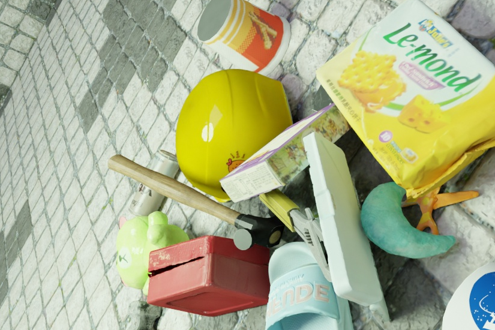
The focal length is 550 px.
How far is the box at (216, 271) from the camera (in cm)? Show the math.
Edge pixels: (148, 275), (268, 275)
Actual span ~ 17.3 cm
Apparent span = 268 - 148 = 120 px
Distance from the camera = focal length * actual span / apparent span = 550 * 17.3 / 120 = 79.3 cm
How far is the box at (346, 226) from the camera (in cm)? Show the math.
Edge pixels: (315, 132), (362, 305)
Actual span ~ 20.4 cm
Apparent span = sqrt((362 - 315)**2 + (305 - 132)**2) = 179 px
Distance from the camera = focal length * actual span / apparent span = 550 * 20.4 / 179 = 62.7 cm
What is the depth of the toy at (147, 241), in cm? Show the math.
Edge pixels: (167, 216), (120, 278)
Actual span ~ 13.5 cm
Apparent span = sqrt((167 - 120)**2 + (278 - 216)**2) = 78 px
Distance from the camera = focal length * actual span / apparent span = 550 * 13.5 / 78 = 95.2 cm
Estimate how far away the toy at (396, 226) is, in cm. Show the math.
Edge pixels: (374, 188), (443, 253)
Actual span ~ 10.4 cm
Apparent span = sqrt((443 - 374)**2 + (253 - 188)**2) = 95 px
Distance from the camera = focal length * actual span / apparent span = 550 * 10.4 / 95 = 60.2 cm
